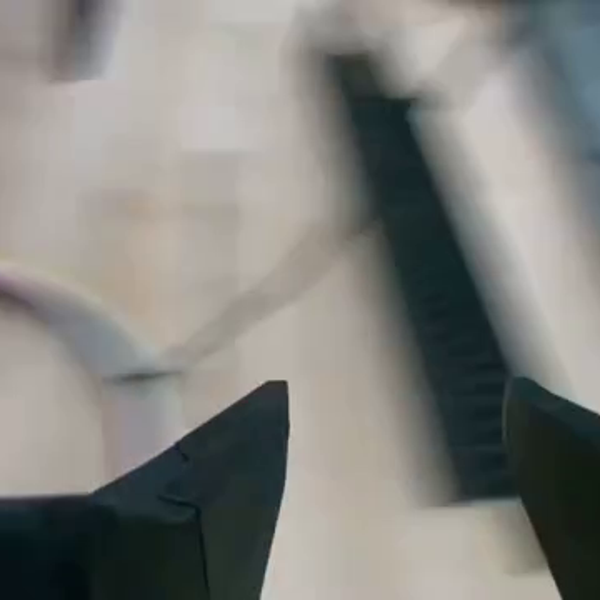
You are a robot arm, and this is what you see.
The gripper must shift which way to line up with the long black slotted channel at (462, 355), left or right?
right

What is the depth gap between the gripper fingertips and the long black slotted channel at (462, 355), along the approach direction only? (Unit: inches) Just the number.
9.5

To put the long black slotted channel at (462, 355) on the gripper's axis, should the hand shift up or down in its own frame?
down

